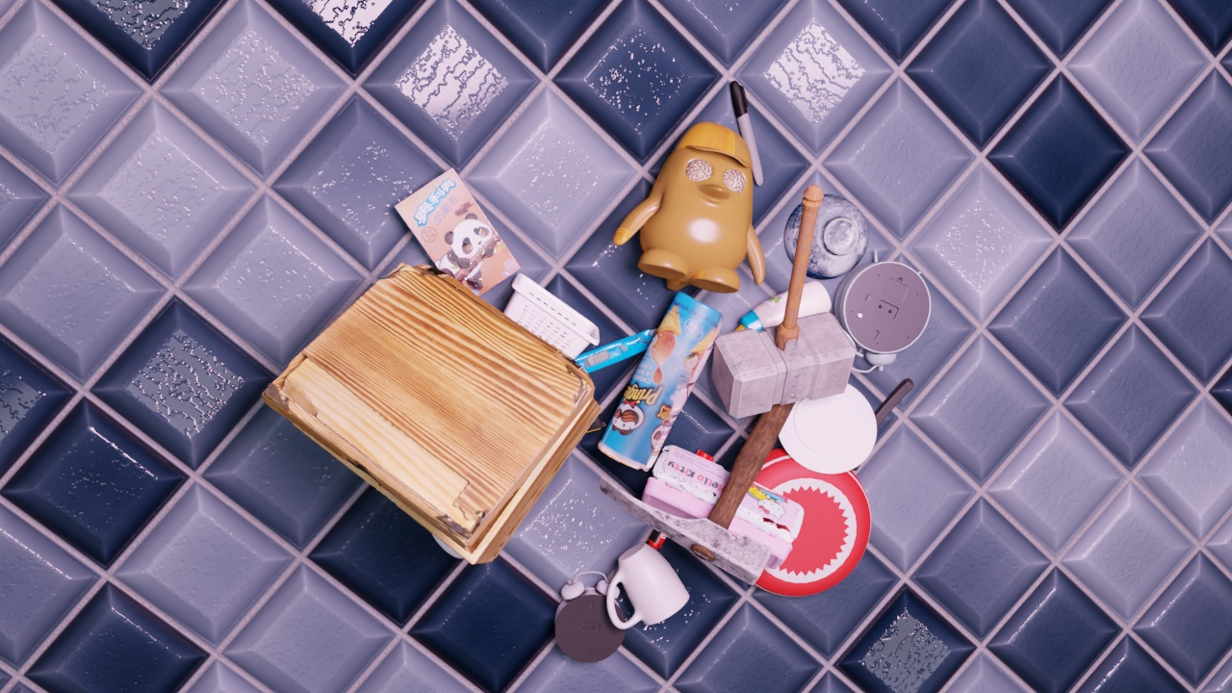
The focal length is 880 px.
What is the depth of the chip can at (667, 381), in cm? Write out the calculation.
Edges: (702, 302), (619, 462)
Physical span parallel to the image plane ≈ 23.3 cm
Apparent span = √((702 - 619)² + (462 - 302)²) = 180 px
Depth = focal length × physical span / apparent span = 880 × 23.3 / 180 = 113.9 cm
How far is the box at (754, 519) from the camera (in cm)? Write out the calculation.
Edges: (653, 466), (794, 540)
Physical span parallel to the image plane ≈ 20.7 cm
Apparent span = √((794 - 653)² + (540 - 466)²) = 159 px
Depth = focal length × physical span / apparent span = 880 × 20.7 / 159 = 114.6 cm
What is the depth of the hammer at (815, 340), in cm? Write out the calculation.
Edges: (806, 248), (736, 418)
Physical span parallel to the image plane ≈ 21.7 cm
Apparent span = √((806 - 736)² + (418 - 248)²) = 184 px
Depth = focal length × physical span / apparent span = 880 × 21.7 / 184 = 103.8 cm
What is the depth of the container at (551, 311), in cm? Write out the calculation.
Edges: (511, 284), (599, 343)
Physical span parallel to the image plane ≈ 13.3 cm
Apparent span = √((599 - 511)² + (343 - 284)²) = 106 px
Depth = focal length × physical span / apparent span = 880 × 13.3 / 106 = 110.4 cm
